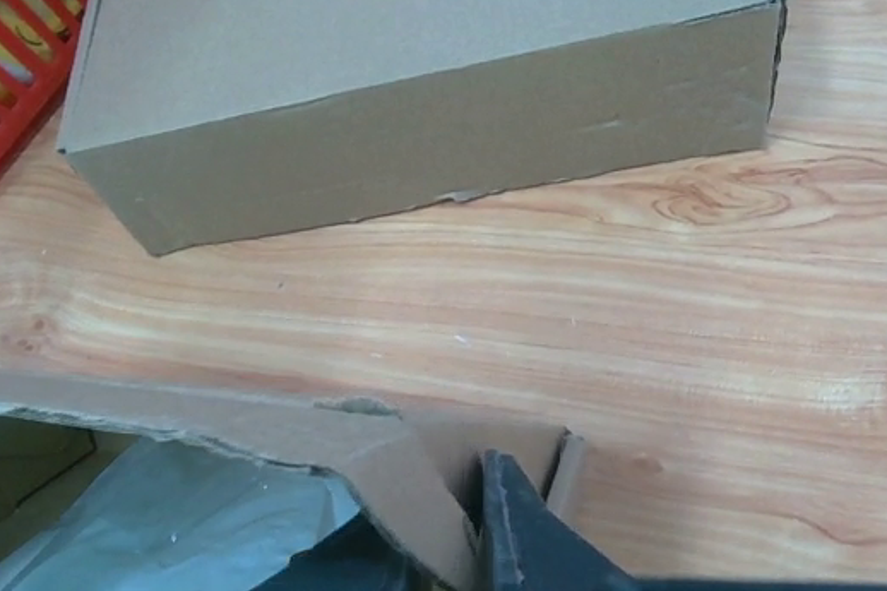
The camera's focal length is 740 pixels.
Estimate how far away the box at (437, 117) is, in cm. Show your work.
Real span ≈ 26.1 cm
Edge pixels: (64, 117), (766, 117)
Apparent span = 766 − 64 = 702 px
Distance from the camera = focal length × real span ÷ apparent span = 740 × 26.1 ÷ 702 = 27.5 cm
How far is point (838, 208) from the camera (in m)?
0.25
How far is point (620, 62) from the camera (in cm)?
23.5
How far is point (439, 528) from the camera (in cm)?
10.8
